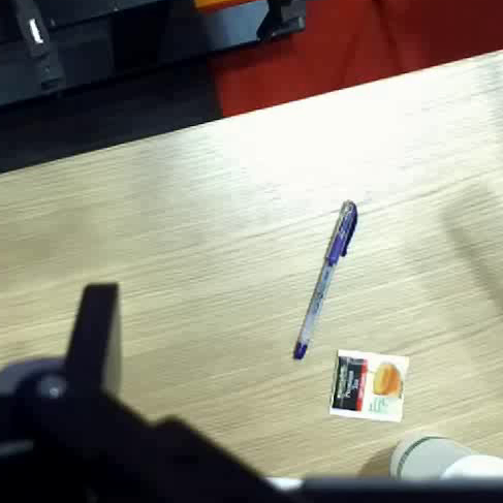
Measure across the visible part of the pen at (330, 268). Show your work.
Actual span: about 14.4 cm
Edges: (299, 360), (352, 204)
Apparent span = sqrt((352 - 299)^2 + (360 - 204)^2) = 165 px
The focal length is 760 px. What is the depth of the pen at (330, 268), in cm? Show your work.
Distance = focal length * actual span / apparent span = 760 * 14.4 / 165 = 66.3 cm
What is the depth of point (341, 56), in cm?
139.0
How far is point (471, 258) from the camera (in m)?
0.67
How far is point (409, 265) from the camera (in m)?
0.67
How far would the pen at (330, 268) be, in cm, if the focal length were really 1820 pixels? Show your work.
Distance = focal length * actual span / apparent span = 1820 * 14.4 / 165 = 158.8 cm
